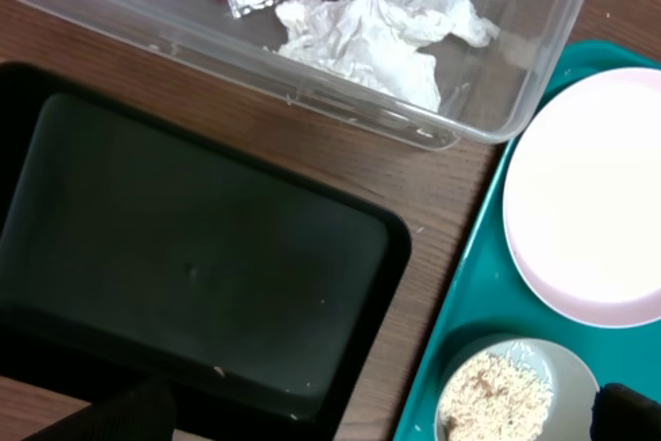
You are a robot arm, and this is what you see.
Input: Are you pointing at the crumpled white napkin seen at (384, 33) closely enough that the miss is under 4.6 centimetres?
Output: no
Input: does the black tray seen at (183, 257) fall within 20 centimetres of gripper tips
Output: no
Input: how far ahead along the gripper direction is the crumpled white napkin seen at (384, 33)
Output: Around 229 millimetres forward.
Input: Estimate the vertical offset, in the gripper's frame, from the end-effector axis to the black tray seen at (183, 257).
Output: Shift 72 millimetres down.
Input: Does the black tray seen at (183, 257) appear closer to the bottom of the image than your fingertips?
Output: No.
